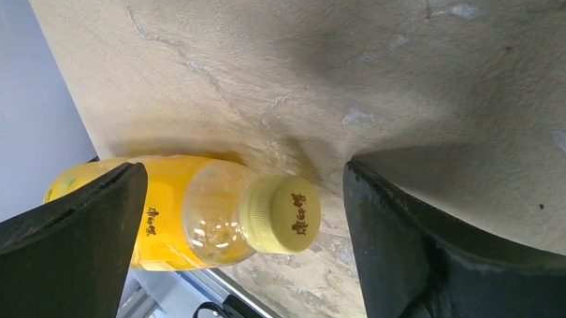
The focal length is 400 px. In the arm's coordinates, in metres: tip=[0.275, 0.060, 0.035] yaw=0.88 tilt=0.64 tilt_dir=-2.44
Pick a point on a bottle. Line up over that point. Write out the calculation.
Bottle: pixel (224, 213)
Spot straight below the gripper: (282, 129)
Gap right in the image ≈ -0.007 m
Gap up in the image ≈ -0.029 m
Image right, in the arm's axes = (cos(yaw), sin(yaw)) = (cos(0.88), sin(0.88)) = (0.637, 0.771)
Image up, in the arm's axes = (-sin(yaw), cos(yaw)) = (-0.771, 0.637)
Move = gap right × image right + gap up × image up = -0.007 × (0.637, 0.771) + (-0.029) × (-0.771, 0.637) = (0.018, -0.024) m
Target = tip + move = (0.275, 0.060) + (0.018, -0.024) = (0.293, 0.036) m
Distance to move = √(0.018² + (-0.024)²) = 0.030 m
Lined up to begin with (within 0.02 m)? 0.030 ≥ 0.02, so no
